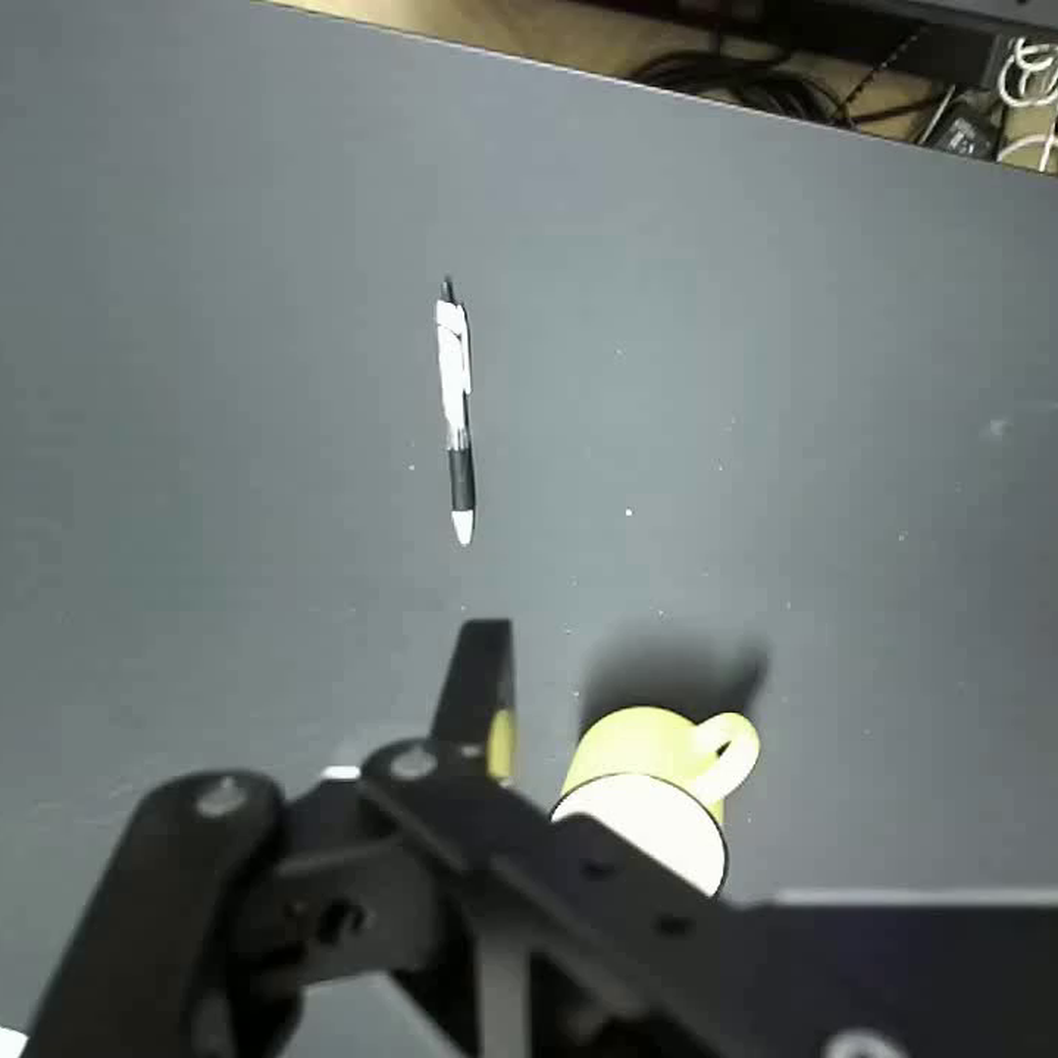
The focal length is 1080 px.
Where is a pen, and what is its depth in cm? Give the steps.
Location: (448, 313)
Edges: (448, 276), (468, 545)
Span in pixels = √((468 - 448)² + (545 - 276)²) = 270 px
True span ≈ 14.4 cm
Distance from the camera = focal length × true span / span in pixels = 1080 × 14.4 / 270 = 57.6 cm
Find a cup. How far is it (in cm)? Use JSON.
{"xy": [657, 766], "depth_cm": 55.7}
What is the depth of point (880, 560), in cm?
57.2
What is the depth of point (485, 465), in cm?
58.3
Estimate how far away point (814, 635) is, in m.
0.592
